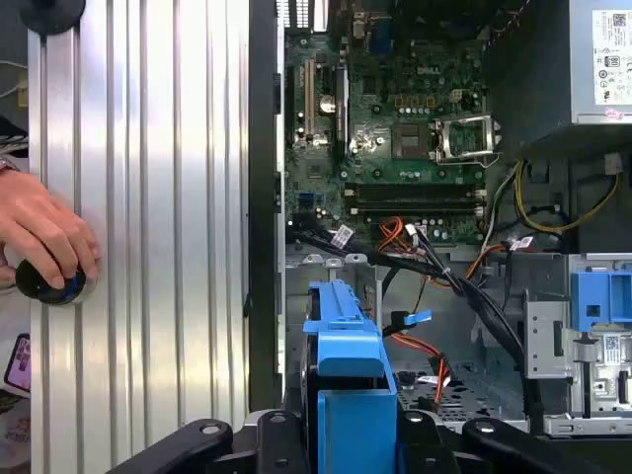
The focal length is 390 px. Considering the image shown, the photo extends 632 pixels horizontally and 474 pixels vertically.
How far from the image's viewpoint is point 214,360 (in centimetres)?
46.7

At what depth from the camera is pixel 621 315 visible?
0.984ft

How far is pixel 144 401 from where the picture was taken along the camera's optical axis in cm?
46.2

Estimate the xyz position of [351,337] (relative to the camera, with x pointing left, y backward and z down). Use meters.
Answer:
(-0.010, -0.110, 0.027)

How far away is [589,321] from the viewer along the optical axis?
29.8cm

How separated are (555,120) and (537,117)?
0.094 ft

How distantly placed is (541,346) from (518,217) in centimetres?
17.5

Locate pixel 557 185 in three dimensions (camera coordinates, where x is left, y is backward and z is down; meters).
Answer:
(-0.292, -0.466, -0.067)

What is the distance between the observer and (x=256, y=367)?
0.289 metres

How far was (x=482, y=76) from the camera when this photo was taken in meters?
0.460

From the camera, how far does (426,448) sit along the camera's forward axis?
9.4cm

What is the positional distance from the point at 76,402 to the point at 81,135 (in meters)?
0.318

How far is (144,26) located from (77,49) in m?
0.087

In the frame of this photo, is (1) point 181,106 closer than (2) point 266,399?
No

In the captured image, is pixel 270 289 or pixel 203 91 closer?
pixel 270 289

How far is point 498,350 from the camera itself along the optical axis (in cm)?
42.8

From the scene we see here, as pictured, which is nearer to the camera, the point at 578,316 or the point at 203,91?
the point at 578,316

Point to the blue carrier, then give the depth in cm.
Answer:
(347, 395), 10.2 cm
